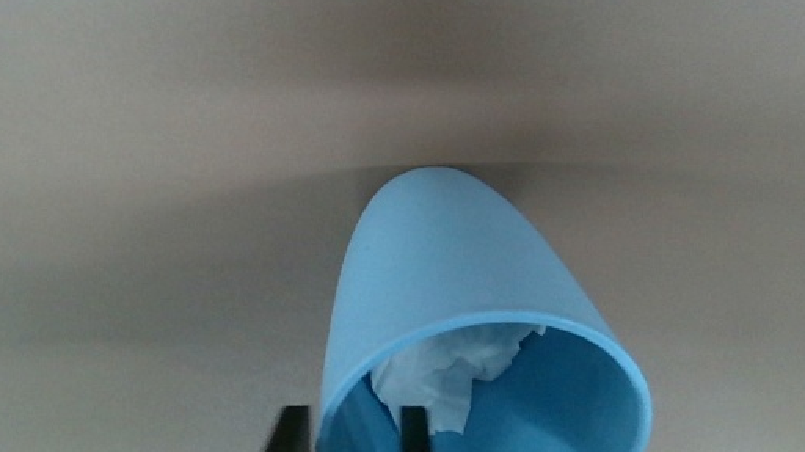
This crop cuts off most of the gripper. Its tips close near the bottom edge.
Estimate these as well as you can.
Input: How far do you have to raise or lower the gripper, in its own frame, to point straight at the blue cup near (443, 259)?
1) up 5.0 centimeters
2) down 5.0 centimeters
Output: 1)
